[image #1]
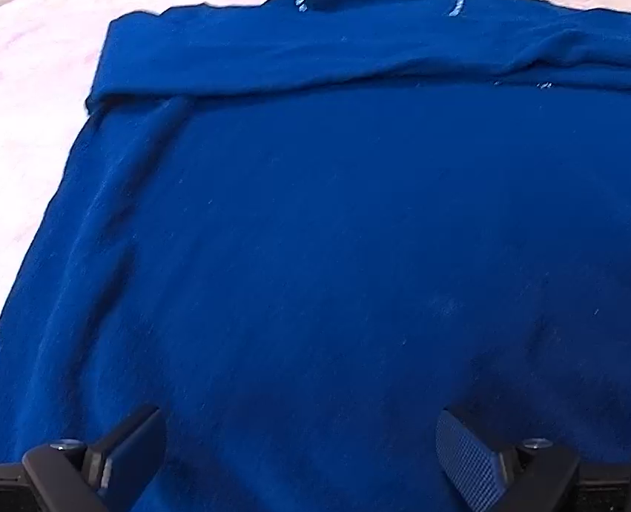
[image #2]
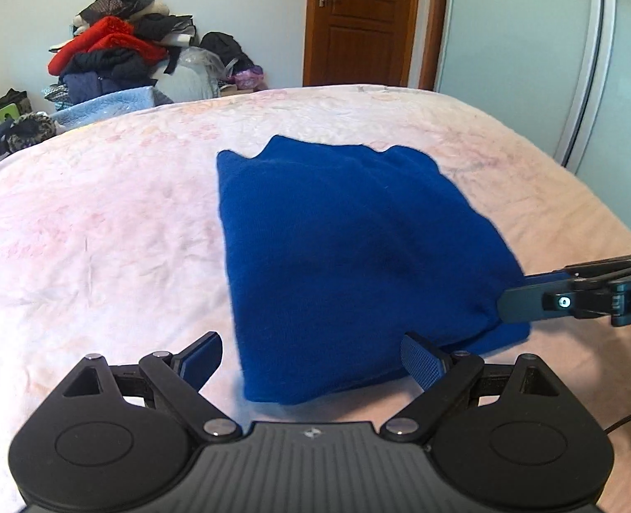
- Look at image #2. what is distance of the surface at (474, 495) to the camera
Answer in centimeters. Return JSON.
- {"estimate_cm": 3.5}
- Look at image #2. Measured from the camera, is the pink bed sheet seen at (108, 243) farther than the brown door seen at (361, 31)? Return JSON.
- {"estimate": false}
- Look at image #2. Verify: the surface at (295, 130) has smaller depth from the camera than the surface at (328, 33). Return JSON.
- {"estimate": true}
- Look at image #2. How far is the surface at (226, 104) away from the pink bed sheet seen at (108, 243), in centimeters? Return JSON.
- {"estimate_cm": 39.9}
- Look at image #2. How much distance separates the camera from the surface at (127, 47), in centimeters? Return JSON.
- {"estimate_cm": 108.2}
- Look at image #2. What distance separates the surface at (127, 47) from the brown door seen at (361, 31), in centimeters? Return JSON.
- {"estimate_cm": 162.2}
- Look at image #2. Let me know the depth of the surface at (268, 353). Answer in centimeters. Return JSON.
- {"estimate_cm": 15.0}
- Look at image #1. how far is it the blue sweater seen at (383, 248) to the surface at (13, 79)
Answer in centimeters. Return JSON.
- {"estimate_cm": 38.5}
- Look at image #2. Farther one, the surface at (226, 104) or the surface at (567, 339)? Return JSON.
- {"estimate": "surface at (226, 104)"}
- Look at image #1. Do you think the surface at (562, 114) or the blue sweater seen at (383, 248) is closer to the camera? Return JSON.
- {"estimate": "blue sweater seen at (383, 248)"}
